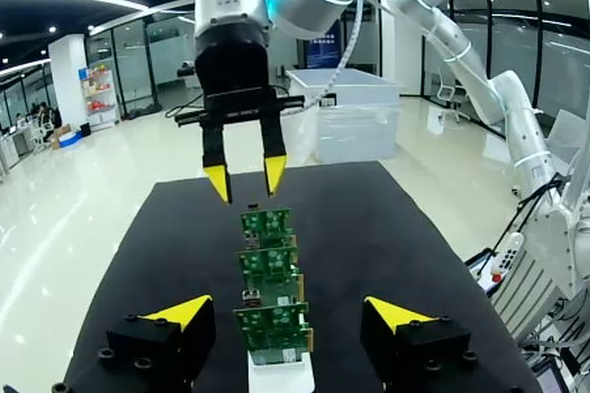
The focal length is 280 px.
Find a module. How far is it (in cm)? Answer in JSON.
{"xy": [276, 330], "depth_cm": 24.2}
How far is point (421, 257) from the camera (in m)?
0.465
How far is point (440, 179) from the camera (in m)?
2.333
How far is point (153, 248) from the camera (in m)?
0.517
